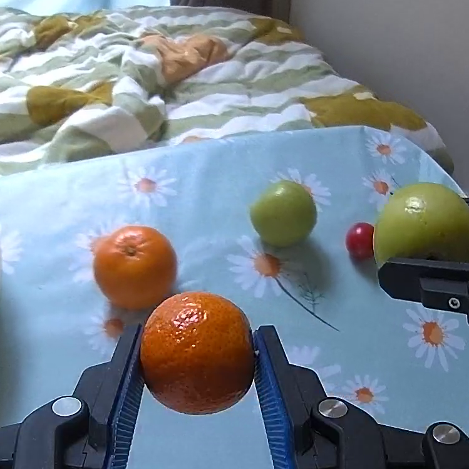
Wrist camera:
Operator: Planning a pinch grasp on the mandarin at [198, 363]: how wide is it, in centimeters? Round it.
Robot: 3 cm
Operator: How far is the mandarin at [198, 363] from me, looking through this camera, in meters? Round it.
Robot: 0.10 m
